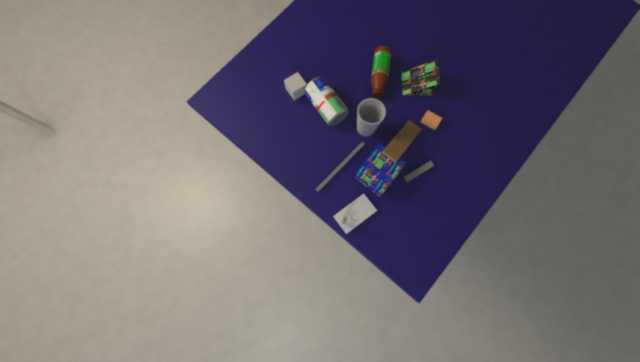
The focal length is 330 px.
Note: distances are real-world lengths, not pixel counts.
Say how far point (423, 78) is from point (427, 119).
0.11 m
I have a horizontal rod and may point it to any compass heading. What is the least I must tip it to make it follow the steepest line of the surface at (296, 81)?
0 deg
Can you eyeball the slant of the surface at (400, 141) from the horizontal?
24 deg
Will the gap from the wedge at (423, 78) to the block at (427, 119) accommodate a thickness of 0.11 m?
no
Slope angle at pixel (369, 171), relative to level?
0 deg
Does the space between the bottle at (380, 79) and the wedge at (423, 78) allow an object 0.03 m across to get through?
yes
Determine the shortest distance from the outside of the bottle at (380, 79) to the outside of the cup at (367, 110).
0.06 m
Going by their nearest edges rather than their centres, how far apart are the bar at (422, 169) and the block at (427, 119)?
0.10 m
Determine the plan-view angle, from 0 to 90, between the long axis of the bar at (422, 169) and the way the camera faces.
59 deg
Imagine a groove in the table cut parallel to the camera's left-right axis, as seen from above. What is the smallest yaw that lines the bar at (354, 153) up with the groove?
46 deg
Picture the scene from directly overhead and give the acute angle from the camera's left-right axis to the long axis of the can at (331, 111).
56 deg
